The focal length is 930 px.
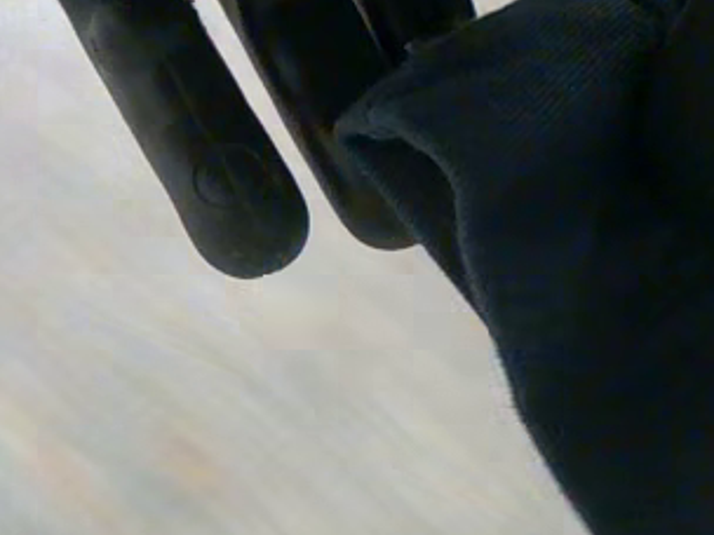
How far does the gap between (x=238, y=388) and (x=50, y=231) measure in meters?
0.144

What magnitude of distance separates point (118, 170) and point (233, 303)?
10.7 cm

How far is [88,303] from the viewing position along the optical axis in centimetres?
55.8

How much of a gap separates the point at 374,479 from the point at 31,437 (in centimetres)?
19.1

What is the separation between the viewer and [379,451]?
1.759ft

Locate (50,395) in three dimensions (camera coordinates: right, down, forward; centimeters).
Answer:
(-16.9, 7.1, 54.7)

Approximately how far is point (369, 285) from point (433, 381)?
0.225ft

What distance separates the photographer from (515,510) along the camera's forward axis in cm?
52.8

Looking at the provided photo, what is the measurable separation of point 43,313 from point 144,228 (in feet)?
0.240

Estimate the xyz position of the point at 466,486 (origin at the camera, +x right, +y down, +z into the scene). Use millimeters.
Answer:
(64, 126, 531)

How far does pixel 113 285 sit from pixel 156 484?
0.117 metres

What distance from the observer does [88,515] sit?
0.533 metres

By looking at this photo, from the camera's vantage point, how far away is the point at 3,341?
0.554 m

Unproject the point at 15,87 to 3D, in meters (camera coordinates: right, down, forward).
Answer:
(-0.203, -0.109, 0.586)

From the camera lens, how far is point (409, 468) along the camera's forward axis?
1.752 ft

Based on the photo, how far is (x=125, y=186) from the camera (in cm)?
57.2

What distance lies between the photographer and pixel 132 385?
0.547 m

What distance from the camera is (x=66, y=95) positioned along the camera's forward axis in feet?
1.918
